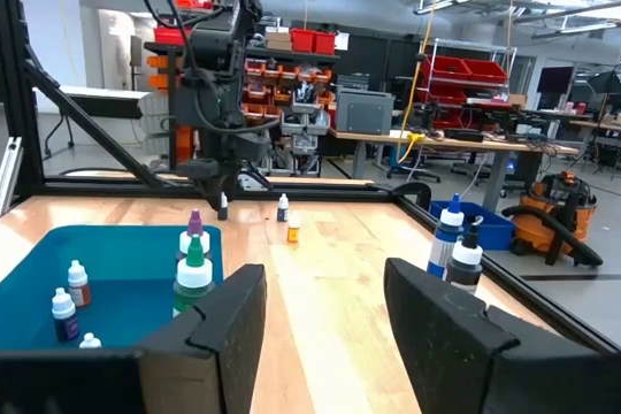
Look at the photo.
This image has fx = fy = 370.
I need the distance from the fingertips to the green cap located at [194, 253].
20.6 centimeters
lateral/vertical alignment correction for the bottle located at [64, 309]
21.1 centimeters left, 14.4 centimeters down
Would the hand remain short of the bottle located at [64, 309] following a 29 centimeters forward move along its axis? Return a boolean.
False
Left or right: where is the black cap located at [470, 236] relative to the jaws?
Right
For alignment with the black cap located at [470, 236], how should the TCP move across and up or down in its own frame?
17.6 centimeters right, 10.5 centimeters down
